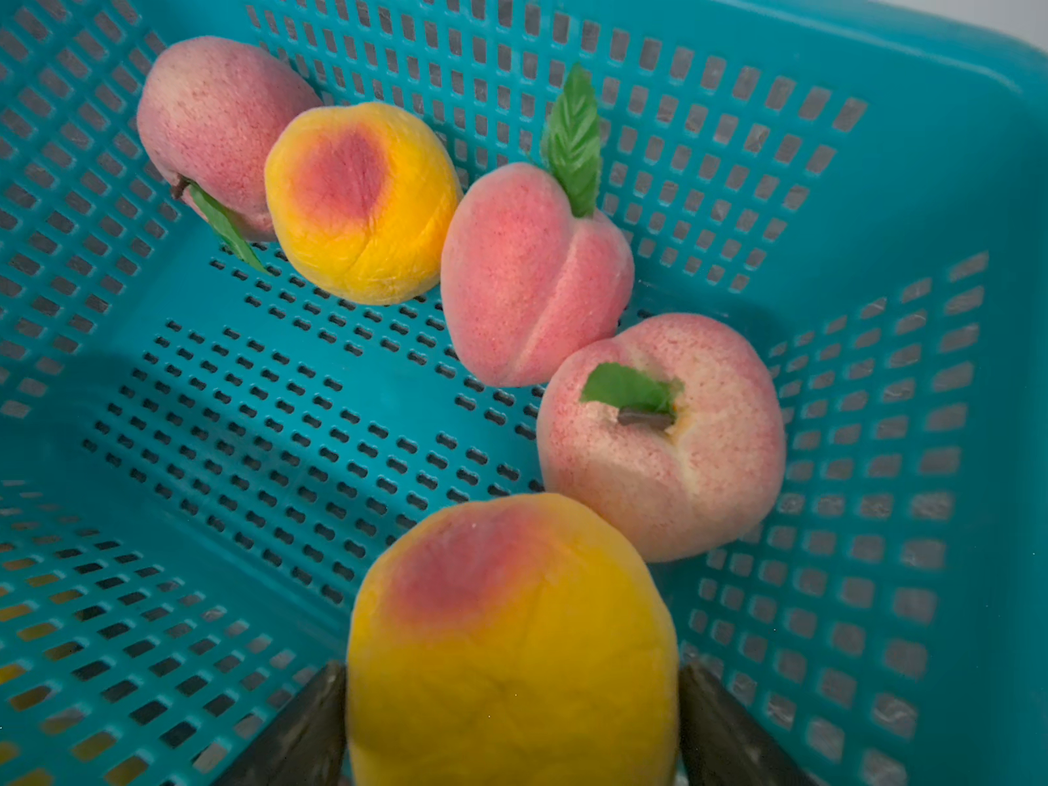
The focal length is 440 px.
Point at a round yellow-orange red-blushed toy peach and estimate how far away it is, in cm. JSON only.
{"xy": [511, 646], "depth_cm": 7.6}
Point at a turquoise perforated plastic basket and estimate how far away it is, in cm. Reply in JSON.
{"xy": [1021, 340], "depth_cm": 9.6}
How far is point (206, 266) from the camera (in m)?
0.231
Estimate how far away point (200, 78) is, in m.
0.172
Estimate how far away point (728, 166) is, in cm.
15.7
